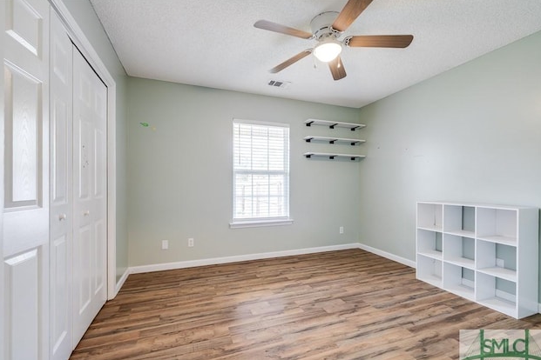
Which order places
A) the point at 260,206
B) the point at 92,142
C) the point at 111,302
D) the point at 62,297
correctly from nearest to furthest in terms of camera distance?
the point at 62,297
the point at 92,142
the point at 111,302
the point at 260,206

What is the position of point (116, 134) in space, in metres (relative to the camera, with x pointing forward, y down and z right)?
(2.54, -0.49, -1.64)

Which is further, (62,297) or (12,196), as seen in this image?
(62,297)

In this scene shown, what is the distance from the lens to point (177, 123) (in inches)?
133

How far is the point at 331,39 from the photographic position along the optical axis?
195 cm

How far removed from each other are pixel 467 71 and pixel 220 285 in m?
3.82

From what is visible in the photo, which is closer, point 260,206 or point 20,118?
point 20,118

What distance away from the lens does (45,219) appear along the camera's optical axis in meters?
1.25

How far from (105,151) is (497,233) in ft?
13.5

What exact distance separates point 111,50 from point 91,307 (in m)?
2.43

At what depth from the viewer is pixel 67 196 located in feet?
5.08

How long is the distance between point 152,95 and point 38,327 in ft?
9.37

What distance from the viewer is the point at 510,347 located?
1.76 metres

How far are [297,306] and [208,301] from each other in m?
0.90

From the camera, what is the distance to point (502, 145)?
2498mm

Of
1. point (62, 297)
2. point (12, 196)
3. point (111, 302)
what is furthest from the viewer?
point (111, 302)

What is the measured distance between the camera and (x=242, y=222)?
144 inches

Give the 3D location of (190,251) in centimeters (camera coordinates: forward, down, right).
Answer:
(342, 104, -115)

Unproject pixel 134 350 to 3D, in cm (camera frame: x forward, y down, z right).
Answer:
(170, 122, -97)

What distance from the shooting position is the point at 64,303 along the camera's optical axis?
1.50m

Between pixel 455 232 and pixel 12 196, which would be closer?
pixel 12 196

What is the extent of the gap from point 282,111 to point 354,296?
2844mm

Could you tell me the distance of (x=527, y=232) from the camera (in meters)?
2.18
